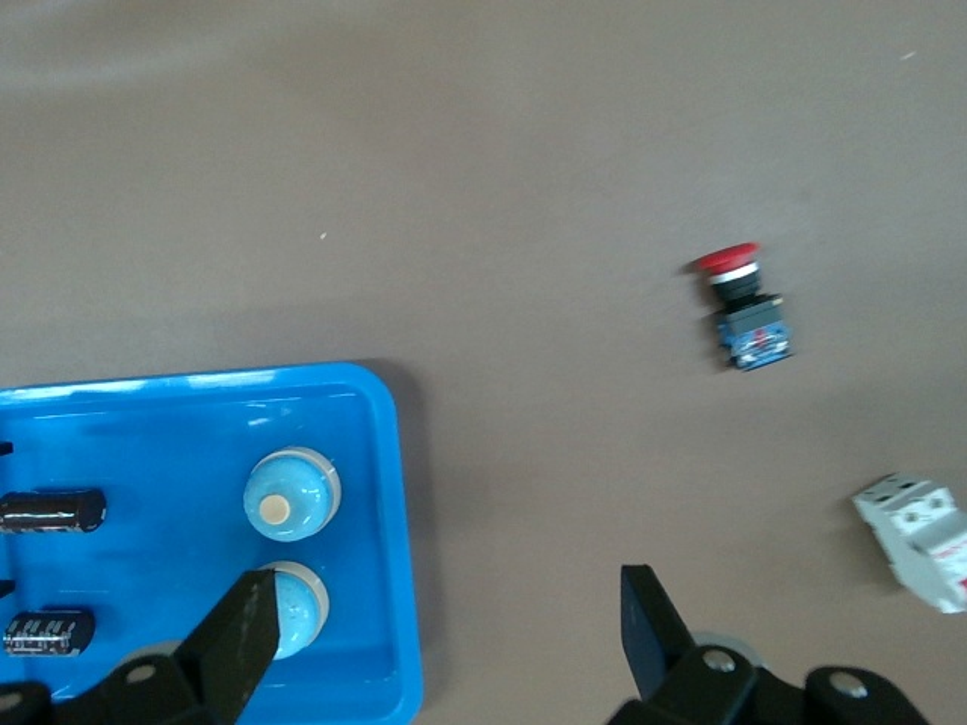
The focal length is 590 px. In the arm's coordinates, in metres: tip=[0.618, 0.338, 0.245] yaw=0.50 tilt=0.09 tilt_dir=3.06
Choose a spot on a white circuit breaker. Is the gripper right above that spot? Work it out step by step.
White circuit breaker: pixel (919, 541)
Where the gripper would land: (493, 424)
Error right in the picture ~ 0.262 m
Error up in the picture ~ -0.065 m
Picture right, in the arm's axes = (cos(yaw), sin(yaw)) = (cos(0.50), sin(0.50)) = (0.878, 0.479)
Picture up, in the arm's axes = (-sin(yaw), cos(yaw)) = (-0.479, 0.878)
Move = error right * picture right + error up * picture up = 0.262 * (0.878, 0.479) + (-0.065) * (-0.479, 0.878) = (0.261, 0.068) m
Goal = tip + move = (0.618, 0.338) + (0.261, 0.068) = (0.879, 0.406) m
Length of the move = sqrt(0.261**2 + 0.068**2) = 0.270 m
Lined up (within 0.02 m)? 0.270 >= 0.02, so no
